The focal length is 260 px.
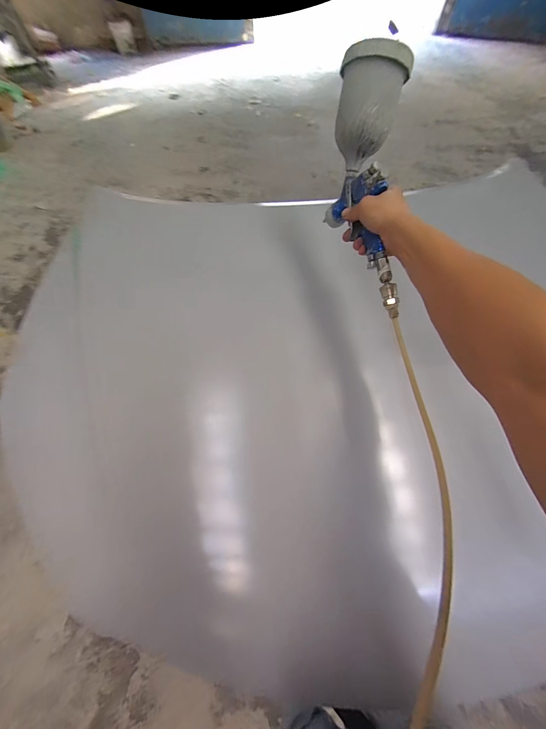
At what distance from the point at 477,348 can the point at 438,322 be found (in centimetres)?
6.0

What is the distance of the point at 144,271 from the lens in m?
0.737

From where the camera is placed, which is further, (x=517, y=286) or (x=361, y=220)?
(x=361, y=220)

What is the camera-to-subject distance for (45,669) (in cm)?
103.8

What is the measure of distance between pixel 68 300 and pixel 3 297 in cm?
198.4

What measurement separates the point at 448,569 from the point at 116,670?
1524mm

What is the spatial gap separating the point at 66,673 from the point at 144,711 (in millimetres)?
353

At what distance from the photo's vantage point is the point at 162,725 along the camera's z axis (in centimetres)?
97.9

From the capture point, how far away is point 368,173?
41.9cm

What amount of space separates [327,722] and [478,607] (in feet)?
1.433

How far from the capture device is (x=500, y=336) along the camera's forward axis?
0.228 meters

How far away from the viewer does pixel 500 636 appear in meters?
0.452

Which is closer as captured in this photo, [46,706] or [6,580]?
[46,706]

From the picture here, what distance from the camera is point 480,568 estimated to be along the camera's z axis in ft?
1.602

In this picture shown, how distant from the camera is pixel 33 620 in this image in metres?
1.064

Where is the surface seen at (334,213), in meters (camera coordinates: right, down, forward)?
(0.115, -0.281, 0.488)

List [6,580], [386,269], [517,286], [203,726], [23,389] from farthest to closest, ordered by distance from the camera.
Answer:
[6,580]
[203,726]
[23,389]
[386,269]
[517,286]

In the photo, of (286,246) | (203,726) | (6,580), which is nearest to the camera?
(286,246)

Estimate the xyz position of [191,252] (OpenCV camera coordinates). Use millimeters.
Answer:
(-249, -340, 793)

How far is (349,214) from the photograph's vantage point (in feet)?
1.400

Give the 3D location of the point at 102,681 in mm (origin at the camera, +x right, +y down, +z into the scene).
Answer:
(-669, 1242, 1024)

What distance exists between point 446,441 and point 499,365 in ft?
1.278

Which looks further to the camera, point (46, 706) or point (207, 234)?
point (46, 706)
